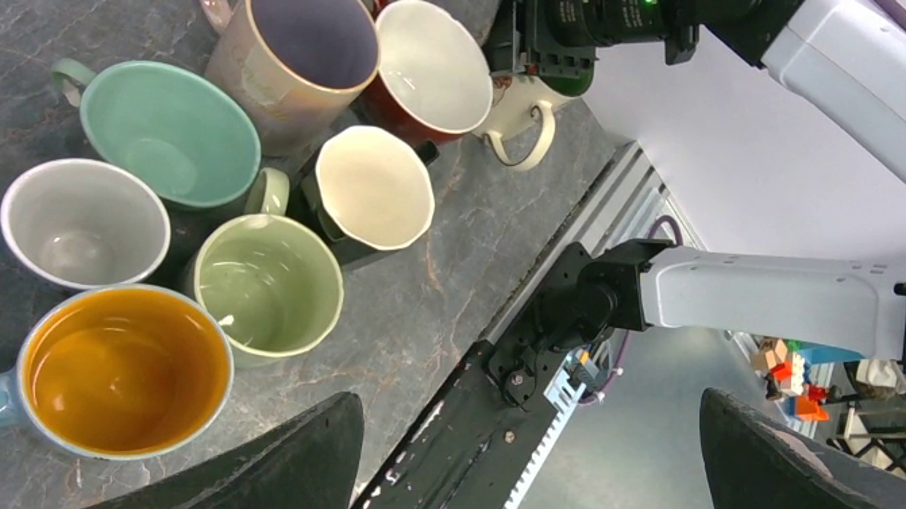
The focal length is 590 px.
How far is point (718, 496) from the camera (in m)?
0.132
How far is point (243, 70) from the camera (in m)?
0.363
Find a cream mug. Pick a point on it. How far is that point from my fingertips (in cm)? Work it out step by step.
Where the fingertips would meet: at (528, 398), depth ≈ 14.9 cm
Cream mug: at (532, 97), depth ≈ 52.6 cm
Ahead = object depth − fingertip depth = 52.6 − 14.9 = 37.7 cm
Right of the fingertips ≈ -0.1 cm
Down from the fingertips ≈ -22.5 cm
Distance = √(ahead² + right² + down²) = √(37.7² + (-0.1)² + (-22.5)²) = 43.9 cm
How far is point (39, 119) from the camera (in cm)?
35.6
